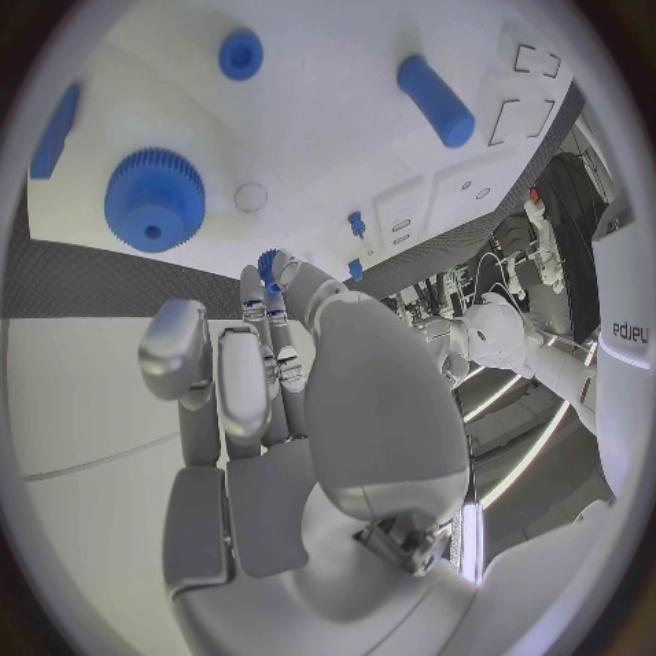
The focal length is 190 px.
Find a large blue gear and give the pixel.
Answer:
(153, 201)

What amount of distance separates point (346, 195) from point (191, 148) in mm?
119

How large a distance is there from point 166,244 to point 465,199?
11.99 inches

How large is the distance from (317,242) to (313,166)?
92 mm

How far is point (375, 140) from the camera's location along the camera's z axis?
98 millimetres

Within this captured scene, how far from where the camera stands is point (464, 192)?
0.543 feet

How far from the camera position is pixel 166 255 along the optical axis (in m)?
0.118

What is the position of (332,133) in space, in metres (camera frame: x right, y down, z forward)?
(0.003, -0.091, 0.086)

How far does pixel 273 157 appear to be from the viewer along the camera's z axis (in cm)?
8.9

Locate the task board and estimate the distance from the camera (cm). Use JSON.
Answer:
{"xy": [342, 151], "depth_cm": 10.1}

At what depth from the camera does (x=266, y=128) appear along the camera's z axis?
2.79 inches

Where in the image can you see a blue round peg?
(240, 55)

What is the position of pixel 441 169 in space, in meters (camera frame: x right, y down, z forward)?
(0.108, -0.120, 0.133)

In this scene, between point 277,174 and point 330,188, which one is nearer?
point 277,174

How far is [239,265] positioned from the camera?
181 millimetres

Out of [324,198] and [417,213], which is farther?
[417,213]

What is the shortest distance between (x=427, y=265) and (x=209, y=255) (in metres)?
0.508

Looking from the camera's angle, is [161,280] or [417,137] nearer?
[417,137]

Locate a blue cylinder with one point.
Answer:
[437, 102]

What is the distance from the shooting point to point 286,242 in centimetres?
17.5

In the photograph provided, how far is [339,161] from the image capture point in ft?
0.352
